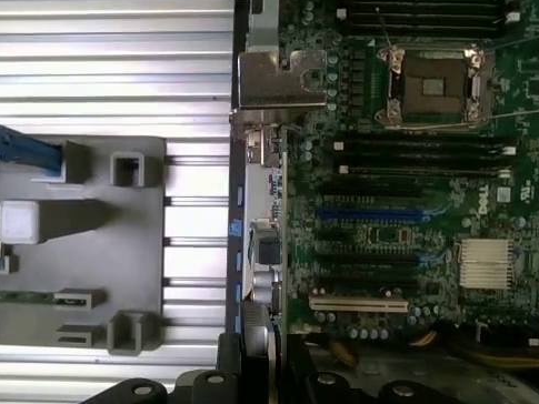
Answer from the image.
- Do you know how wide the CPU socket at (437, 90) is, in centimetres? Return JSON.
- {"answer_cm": 8.4}
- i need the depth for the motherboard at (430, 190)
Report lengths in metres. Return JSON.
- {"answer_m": 0.392}
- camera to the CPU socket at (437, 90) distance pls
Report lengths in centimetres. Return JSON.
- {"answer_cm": 38.6}
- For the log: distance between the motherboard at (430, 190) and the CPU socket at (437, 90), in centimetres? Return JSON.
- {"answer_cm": 8.9}
